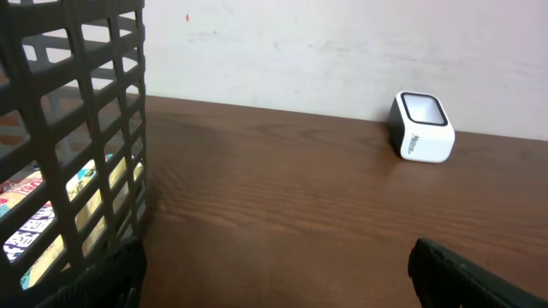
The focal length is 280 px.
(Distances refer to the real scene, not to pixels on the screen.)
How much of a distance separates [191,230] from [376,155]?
13.40 inches

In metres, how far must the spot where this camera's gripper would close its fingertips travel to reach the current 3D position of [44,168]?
0.106

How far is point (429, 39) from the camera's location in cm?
53.6

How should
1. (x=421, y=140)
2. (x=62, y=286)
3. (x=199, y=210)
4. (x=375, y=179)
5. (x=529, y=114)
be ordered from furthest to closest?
1. (x=529, y=114)
2. (x=421, y=140)
3. (x=375, y=179)
4. (x=199, y=210)
5. (x=62, y=286)

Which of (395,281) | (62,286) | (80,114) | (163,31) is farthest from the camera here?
(163,31)

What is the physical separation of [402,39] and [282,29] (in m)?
0.236

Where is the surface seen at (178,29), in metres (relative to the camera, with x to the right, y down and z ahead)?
(-0.193, -0.248, 0.548)

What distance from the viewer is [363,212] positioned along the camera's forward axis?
0.363 metres

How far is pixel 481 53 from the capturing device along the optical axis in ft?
1.783

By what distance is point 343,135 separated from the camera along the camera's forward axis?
1.798 feet

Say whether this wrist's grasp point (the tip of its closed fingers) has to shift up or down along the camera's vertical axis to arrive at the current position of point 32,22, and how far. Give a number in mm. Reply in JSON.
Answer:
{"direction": "up", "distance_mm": 83}

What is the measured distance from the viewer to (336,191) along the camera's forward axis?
0.396 meters

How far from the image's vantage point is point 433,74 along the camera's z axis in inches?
22.36

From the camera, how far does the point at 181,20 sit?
539 mm

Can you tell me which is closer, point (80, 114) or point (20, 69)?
point (20, 69)

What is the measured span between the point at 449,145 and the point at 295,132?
26.7cm

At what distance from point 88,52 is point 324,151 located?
396 mm

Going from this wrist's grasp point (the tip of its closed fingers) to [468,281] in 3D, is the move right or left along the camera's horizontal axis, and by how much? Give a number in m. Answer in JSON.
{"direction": "right", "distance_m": 0.049}

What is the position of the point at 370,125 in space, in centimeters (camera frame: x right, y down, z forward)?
(20.4, -6.3, 60.2)

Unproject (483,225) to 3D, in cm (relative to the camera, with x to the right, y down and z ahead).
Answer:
(27.5, 9.4, 36.5)

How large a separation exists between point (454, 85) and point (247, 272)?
56.8 cm

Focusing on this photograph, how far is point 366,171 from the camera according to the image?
445 millimetres

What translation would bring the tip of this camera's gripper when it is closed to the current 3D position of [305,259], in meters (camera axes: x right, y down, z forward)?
(0.032, 0.077, 0.196)

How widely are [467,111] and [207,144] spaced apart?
559mm

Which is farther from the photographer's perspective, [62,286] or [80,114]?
[80,114]

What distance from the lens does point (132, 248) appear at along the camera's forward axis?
0.298ft

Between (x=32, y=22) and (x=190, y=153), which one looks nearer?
(x=32, y=22)
